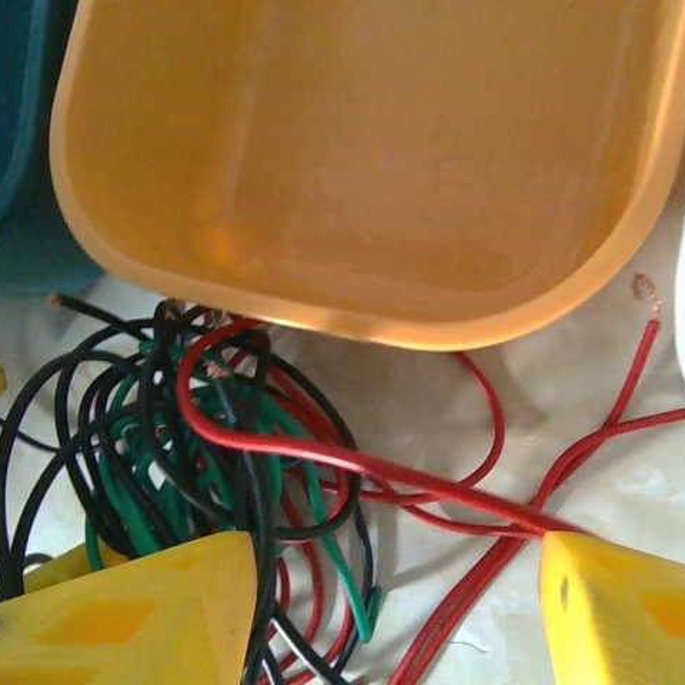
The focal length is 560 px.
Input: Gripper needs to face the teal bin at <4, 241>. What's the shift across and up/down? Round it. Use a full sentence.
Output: The alignment correction needed for the teal bin at <4, 241> in the gripper's frame is 12cm left and 3cm up.
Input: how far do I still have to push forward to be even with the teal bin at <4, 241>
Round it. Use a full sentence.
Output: In the pointing direction, the distance still to close between the jaws and the teal bin at <4, 241> is 10cm.
